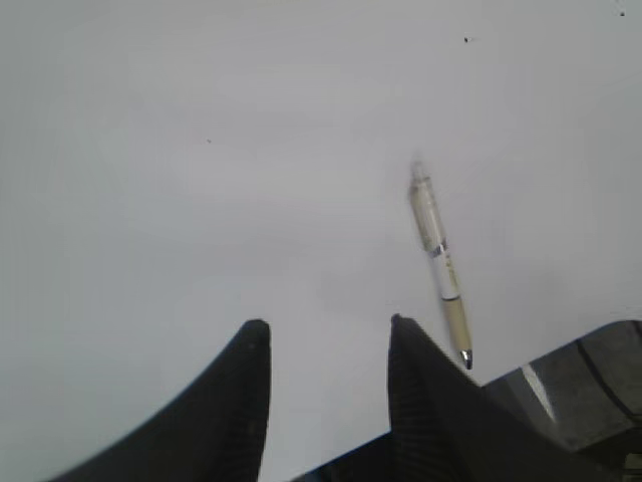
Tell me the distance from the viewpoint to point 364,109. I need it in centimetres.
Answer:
Looks like 31.2 centimetres.
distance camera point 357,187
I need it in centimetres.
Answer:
About 31.7 centimetres.
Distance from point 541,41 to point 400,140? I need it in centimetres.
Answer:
They're about 11.0 centimetres apart.
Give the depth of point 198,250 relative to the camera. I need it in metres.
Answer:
Looks like 0.311 metres.
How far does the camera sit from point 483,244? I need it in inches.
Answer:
It's roughly 13.1 inches from the lens.
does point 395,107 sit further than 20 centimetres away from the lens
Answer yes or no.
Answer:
yes
